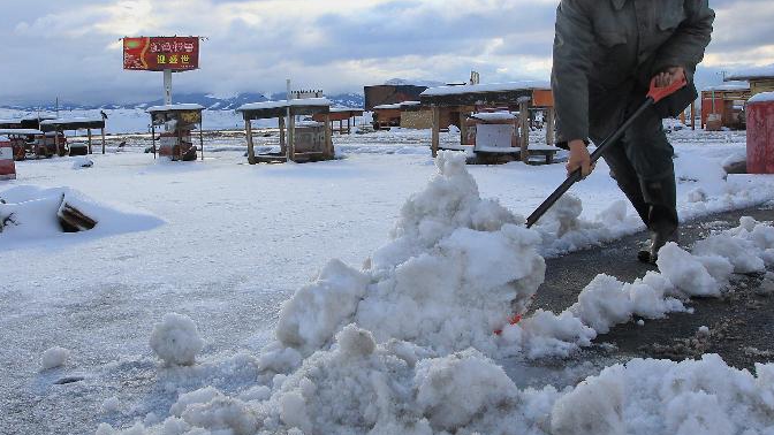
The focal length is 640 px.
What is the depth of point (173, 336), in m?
2.057
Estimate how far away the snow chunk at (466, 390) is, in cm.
143.2
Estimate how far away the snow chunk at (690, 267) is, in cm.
263.3
